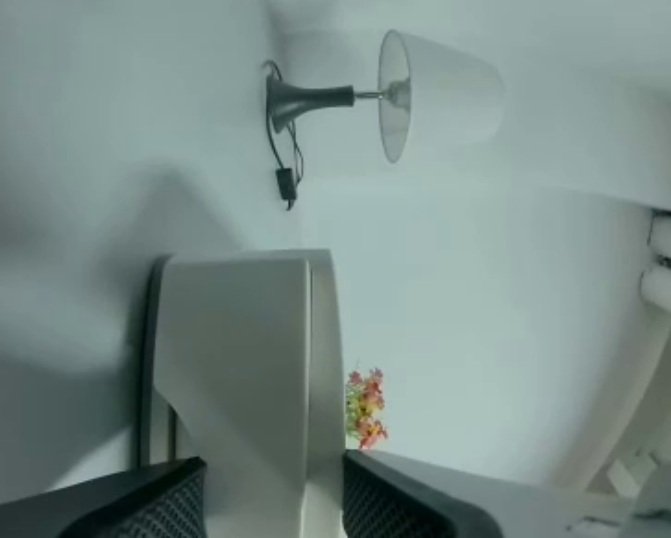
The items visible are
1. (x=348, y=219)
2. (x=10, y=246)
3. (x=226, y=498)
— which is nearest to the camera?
(x=10, y=246)

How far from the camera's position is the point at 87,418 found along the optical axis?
0.217 ft

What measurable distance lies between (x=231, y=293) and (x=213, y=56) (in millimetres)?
236

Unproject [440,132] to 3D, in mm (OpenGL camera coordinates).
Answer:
(165, 208, -418)

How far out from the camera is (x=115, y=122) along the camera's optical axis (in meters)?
0.091

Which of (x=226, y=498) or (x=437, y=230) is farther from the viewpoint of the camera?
(x=437, y=230)

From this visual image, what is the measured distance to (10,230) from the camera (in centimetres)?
4.5

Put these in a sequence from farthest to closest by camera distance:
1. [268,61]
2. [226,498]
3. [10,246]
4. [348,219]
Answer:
[348,219], [268,61], [226,498], [10,246]

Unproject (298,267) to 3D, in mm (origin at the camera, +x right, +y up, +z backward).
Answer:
(-12, 1, -95)

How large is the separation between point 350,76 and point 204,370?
0.793 meters

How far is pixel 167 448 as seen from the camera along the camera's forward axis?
77 millimetres

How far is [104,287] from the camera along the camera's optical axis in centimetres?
8.4

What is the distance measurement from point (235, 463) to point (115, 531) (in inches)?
1.93

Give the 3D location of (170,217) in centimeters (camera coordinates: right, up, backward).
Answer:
(-8.8, 3.1, -13.5)

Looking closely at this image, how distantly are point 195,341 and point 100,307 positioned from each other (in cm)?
4.2

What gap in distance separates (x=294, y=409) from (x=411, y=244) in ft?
2.624

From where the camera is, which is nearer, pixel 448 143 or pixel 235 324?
pixel 235 324

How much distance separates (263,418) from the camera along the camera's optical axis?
7.9 cm

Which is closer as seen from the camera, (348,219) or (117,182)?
(117,182)

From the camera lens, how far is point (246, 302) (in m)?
0.090

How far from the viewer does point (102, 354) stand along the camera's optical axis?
0.259 ft

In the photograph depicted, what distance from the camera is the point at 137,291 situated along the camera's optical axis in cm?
10.5

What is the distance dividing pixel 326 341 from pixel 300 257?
30 mm
